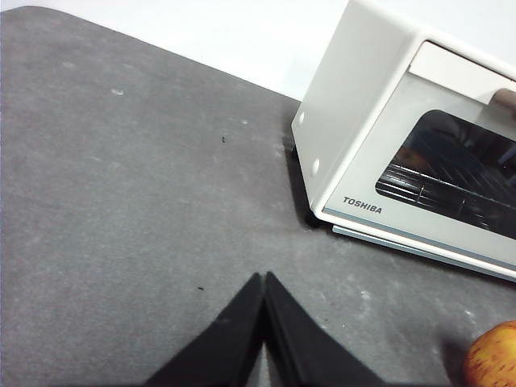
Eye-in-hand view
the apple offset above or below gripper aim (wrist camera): Down 12.8 cm
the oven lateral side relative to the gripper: Right
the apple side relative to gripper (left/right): Right
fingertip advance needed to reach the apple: 9.8 cm
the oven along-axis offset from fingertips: 20.1 cm
